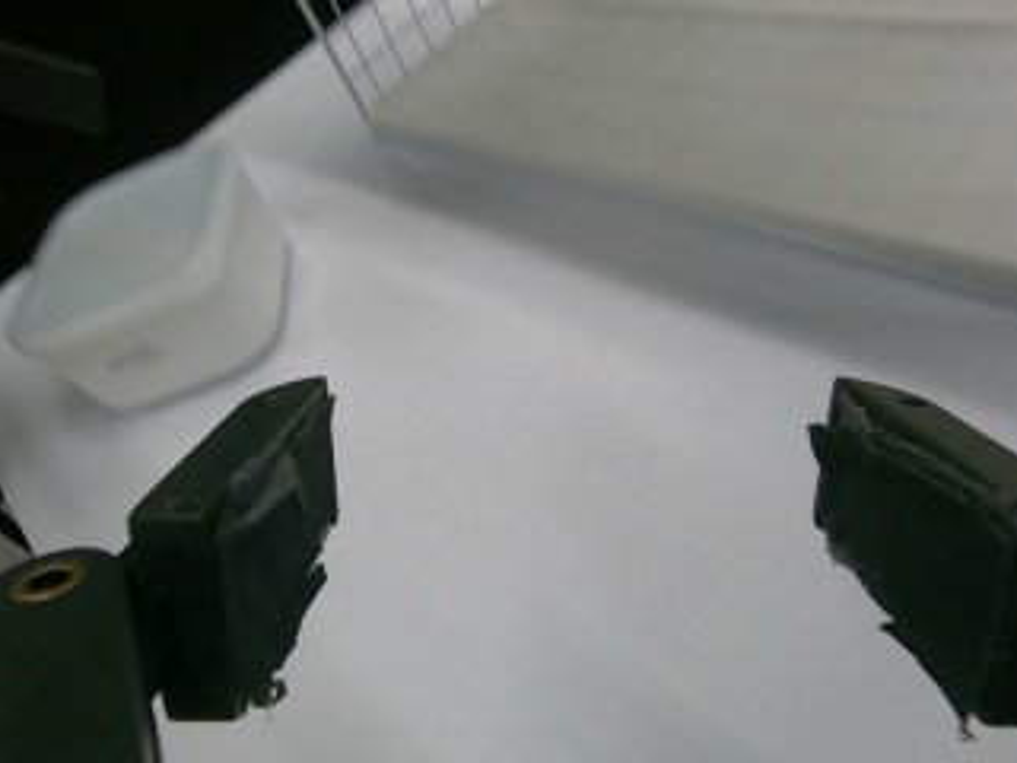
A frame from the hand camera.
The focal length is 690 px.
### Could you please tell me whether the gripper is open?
Yes, the gripper's jaws are open.

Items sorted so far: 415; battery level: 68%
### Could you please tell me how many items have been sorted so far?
So far, 415 items have been sorted.

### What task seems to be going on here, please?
Unclear; the gripper is open and holding nothing

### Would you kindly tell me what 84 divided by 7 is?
It is 12

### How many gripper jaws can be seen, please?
Two jaws

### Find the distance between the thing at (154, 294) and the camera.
Looks like 11.6 inches.

